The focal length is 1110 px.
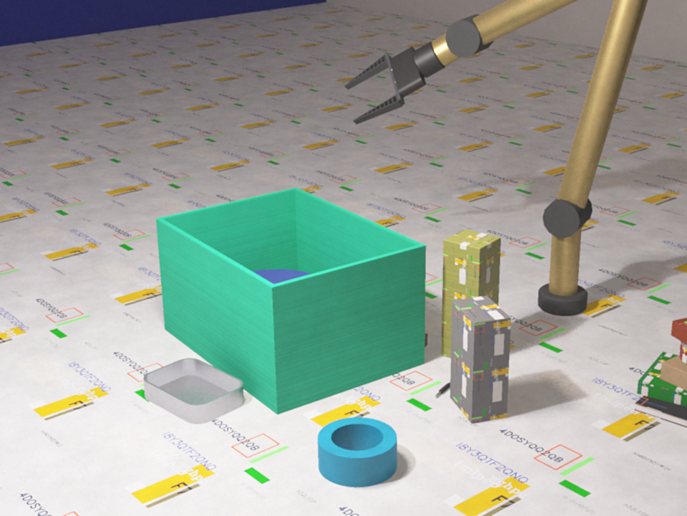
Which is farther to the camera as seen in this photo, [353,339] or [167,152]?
[167,152]

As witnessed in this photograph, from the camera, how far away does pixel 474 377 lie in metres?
1.700

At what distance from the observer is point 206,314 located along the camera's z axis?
190.4 centimetres

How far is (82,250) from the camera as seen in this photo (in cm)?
247.0

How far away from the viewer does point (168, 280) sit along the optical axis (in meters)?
2.007

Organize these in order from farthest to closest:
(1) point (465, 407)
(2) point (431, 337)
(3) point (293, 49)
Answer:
(3) point (293, 49), (2) point (431, 337), (1) point (465, 407)

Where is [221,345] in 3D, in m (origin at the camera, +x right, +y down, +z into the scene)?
(-0.207, 0.148, 1.881)

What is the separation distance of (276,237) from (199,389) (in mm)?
414

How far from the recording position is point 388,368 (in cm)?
187.7

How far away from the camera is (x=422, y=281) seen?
186.4 centimetres

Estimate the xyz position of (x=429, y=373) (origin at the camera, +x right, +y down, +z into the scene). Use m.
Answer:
(0.147, 0.197, 1.890)

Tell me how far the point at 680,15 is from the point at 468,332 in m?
2.965

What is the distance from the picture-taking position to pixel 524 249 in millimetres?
2431

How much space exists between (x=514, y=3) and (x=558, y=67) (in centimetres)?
229.3

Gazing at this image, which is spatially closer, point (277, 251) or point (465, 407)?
point (465, 407)

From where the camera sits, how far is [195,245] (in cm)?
188.1

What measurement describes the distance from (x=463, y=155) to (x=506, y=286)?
0.956 meters
